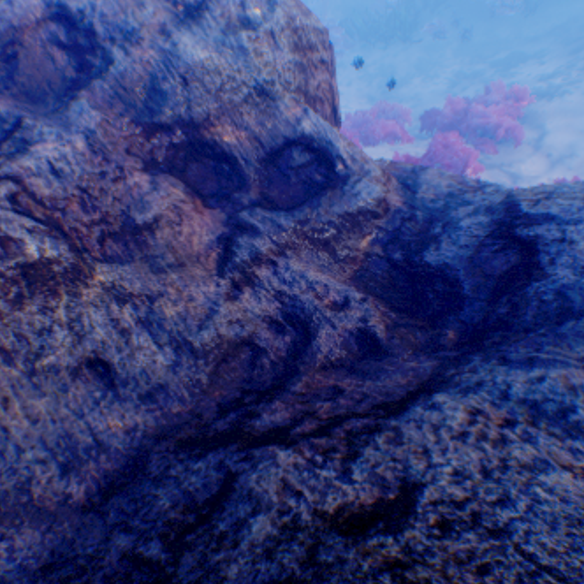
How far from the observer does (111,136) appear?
4.48 metres

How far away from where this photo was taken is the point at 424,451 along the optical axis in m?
2.68

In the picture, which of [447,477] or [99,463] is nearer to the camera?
[447,477]

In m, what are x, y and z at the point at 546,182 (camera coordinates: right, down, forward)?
(4.80, -2.08, 10.40)

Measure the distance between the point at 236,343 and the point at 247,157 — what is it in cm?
181

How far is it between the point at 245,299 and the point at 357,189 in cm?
140

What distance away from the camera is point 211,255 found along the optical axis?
4225 millimetres

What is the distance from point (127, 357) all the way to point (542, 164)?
32.3ft

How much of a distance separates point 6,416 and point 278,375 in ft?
5.47

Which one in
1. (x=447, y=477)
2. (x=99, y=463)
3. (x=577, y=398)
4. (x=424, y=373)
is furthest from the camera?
(x=424, y=373)

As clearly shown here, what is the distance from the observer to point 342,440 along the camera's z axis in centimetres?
294

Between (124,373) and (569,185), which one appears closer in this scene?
(124,373)

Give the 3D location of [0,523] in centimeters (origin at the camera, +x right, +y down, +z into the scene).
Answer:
(-145, 116, 290)

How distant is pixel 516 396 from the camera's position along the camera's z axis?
3054 millimetres

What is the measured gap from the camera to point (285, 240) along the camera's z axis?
14.6 feet

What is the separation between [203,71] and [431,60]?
610 inches

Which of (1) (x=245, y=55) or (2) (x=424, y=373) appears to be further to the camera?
(1) (x=245, y=55)

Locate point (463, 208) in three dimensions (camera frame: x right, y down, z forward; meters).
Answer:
(1.40, -0.68, 4.51)

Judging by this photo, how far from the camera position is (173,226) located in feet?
13.9

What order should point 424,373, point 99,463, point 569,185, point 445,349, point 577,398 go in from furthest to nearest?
1. point 569,185
2. point 445,349
3. point 424,373
4. point 99,463
5. point 577,398

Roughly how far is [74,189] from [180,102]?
127 cm

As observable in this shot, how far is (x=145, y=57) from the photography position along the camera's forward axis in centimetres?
469

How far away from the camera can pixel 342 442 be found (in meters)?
2.92
